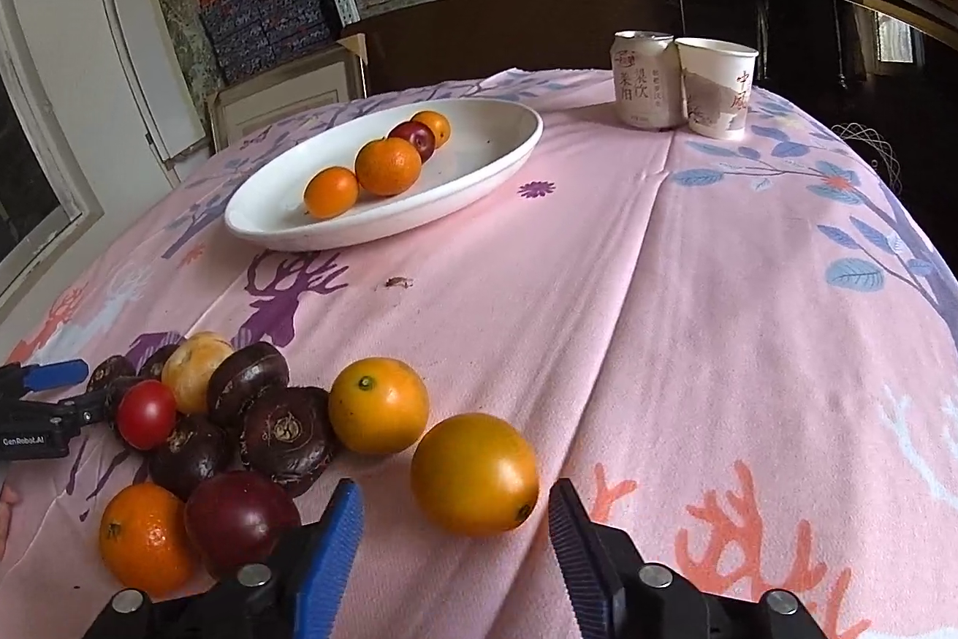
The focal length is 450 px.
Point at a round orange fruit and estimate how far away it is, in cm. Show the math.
Pixel: (475, 474)
Opposite edges: (411, 474), (539, 474)
Size in pixels = 539 − 411 = 128 px
Real size ≈ 3.5 cm
Depth = focal length × real size ÷ size in pixels = 450 × 3.5 ÷ 128 = 12.3 cm
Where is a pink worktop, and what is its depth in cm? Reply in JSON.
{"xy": [711, 331], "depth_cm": 16.9}
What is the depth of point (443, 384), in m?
0.187
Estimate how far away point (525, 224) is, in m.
0.258
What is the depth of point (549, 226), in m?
0.251
